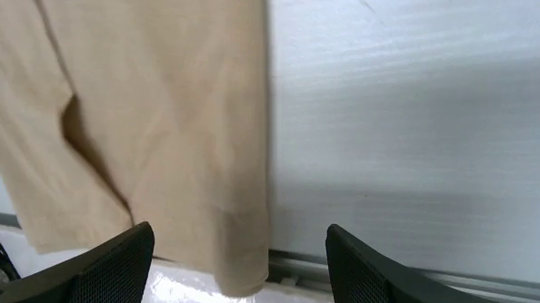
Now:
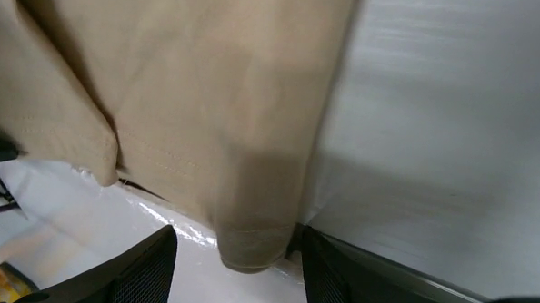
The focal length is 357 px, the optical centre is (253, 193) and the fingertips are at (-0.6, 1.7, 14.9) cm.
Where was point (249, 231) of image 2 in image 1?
[236, 258]
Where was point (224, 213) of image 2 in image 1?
[216, 251]
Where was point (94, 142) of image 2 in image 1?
[113, 224]
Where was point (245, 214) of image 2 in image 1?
[231, 245]
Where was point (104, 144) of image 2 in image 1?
[121, 223]
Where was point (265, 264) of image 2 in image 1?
[255, 283]
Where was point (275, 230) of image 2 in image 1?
[255, 252]
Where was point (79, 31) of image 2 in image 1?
[102, 145]
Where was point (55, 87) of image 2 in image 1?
[83, 187]
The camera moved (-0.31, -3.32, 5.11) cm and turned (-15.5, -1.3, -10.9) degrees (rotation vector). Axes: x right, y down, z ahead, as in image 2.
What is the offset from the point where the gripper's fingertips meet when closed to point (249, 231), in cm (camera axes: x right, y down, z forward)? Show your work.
Match in image 1: (236, 258)
Lens distortion: small
With the camera's turn undone = (236, 258) rotated by (15.5, 1.3, 10.9) degrees = (242, 158)
Parallax in y = 158 - 231 = -73 px
Pixels from centre = 158 - 193 = -35 px
Depth = (focal length * move down - pixels from centre * move ahead) / parallax = (357 * (-3.32) - (-35) * 5.11) / (-73) = (-1185.24 - (-178.85)) / (-73) = -1006.39 / (-73) = 13.8 cm
Right of the camera = (x - centre x) * depth / focal length = (249 - 253) * 13.8 / 357 = -0.2 cm
Down from the camera = (y - centre y) * depth / focal length = (231 - 193) * 13.8 / 357 = 1.5 cm
From the fingertips = (right, down, depth) - fingertips = (-0.2, 1.5, 13.8) - (-0.6, 1.7, 14.9) = (0.4, -0.2, -1.1) cm
If I closed now, would that point be between the fingertips? maybe
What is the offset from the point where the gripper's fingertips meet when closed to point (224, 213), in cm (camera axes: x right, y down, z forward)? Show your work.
Match in image 1: (216, 251)
Lens distortion: small
With the camera's turn undone = (216, 251) rotated by (15.5, 1.3, 10.9) degrees = (223, 147)
Parallax in y = 147 - 213 = -66 px
Pixels from centre = 147 - 193 = -46 px
Depth = (focal length * move down - pixels from centre * move ahead) / parallax = (357 * (-3.32) - (-46) * 5.11) / (-66) = (-1185.24 - (-235.06)) / (-66) = -950.18 / (-66) = 14.4 cm
Right of the camera = (x - centre x) * depth / focal length = (224 - 253) * 14.4 / 357 = -1.2 cm
Down from the camera = (y - centre y) * depth / focal length = (213 - 193) * 14.4 / 357 = 0.8 cm
From the fingertips = (right, down, depth) - fingertips = (-1.2, 0.8, 14.4) - (-0.6, 1.7, 14.9) = (-0.6, -0.9, -0.5) cm
If I closed now, would that point be between the fingertips? yes
